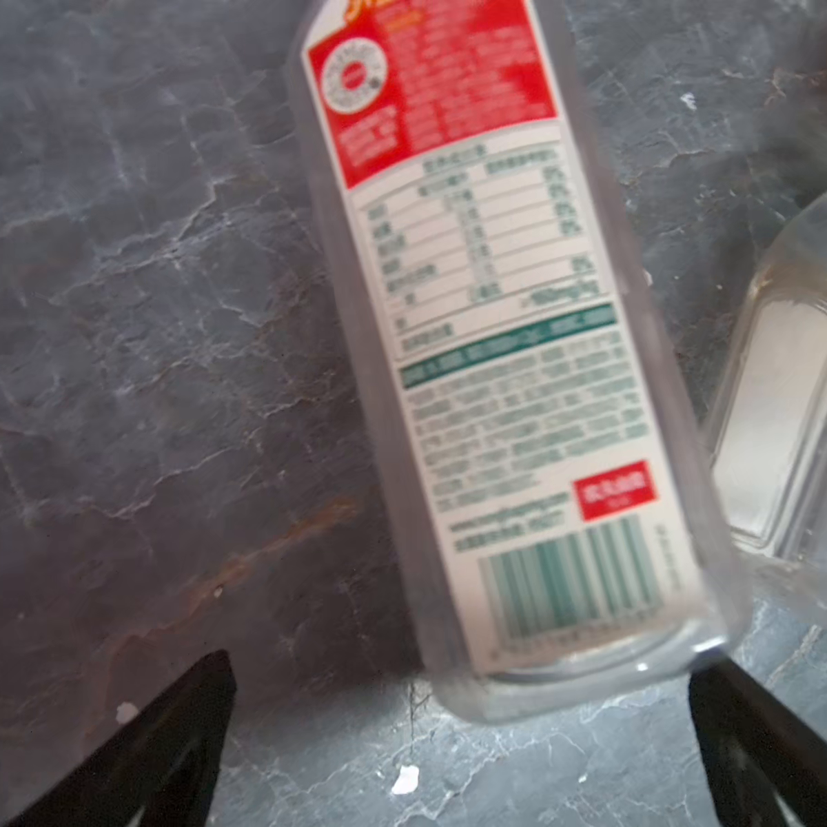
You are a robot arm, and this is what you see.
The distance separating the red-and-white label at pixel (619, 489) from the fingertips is 5 cm.
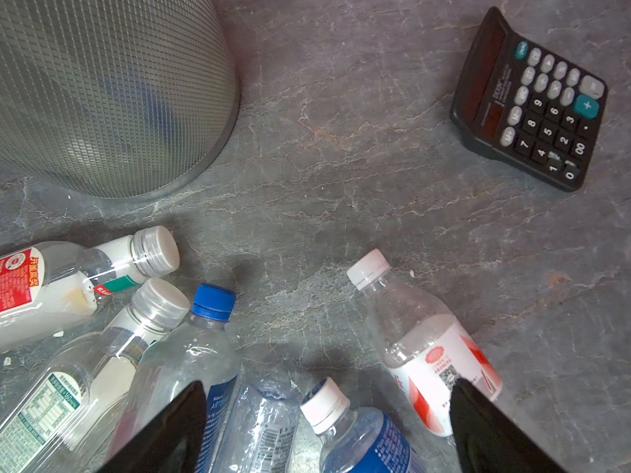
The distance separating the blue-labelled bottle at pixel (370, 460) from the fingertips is 12 cm.
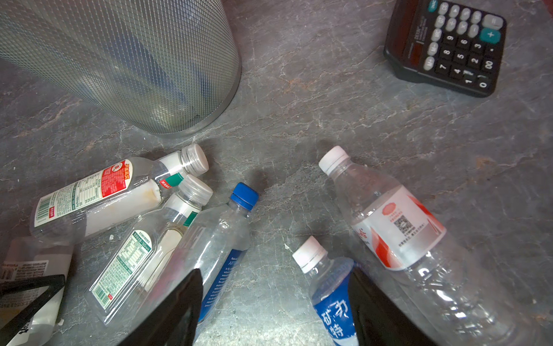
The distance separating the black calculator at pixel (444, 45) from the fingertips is 34 cm.
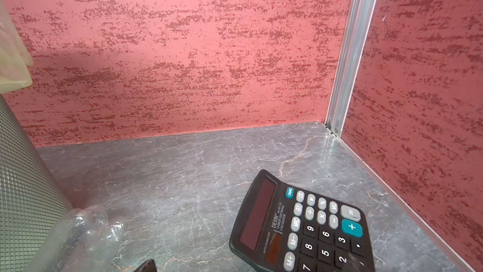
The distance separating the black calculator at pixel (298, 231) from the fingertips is 13 cm.
